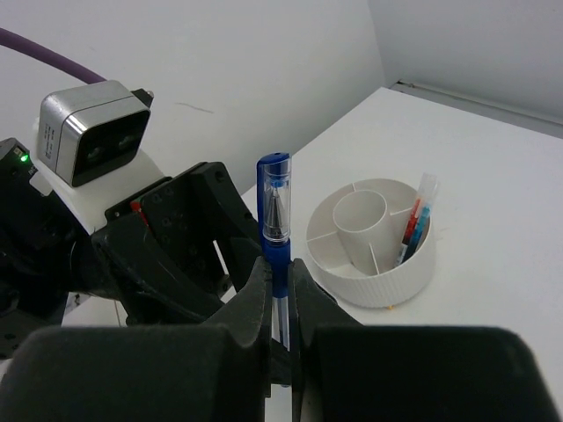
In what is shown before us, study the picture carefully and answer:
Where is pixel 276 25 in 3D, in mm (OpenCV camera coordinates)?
(-17, -359, 654)

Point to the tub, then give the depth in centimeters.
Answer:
(387, 276), 35.5 centimeters

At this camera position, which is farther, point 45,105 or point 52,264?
point 52,264

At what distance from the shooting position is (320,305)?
0.303ft

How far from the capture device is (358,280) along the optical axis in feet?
1.186

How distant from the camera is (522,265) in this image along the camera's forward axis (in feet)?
1.290

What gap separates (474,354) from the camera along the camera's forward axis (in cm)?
3.3

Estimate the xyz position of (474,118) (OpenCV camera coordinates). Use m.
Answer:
(0.319, -0.161, 0.578)

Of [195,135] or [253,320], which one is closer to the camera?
[253,320]

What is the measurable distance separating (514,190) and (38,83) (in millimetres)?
705

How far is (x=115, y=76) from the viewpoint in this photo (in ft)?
1.861

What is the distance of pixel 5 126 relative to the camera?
1.720ft

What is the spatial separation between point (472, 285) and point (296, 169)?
0.378 metres

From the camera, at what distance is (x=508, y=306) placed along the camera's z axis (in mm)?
371

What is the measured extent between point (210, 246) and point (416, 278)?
253 mm

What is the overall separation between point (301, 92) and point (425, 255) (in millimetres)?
502

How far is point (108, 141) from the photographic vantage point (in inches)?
6.37

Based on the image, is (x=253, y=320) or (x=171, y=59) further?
(x=171, y=59)
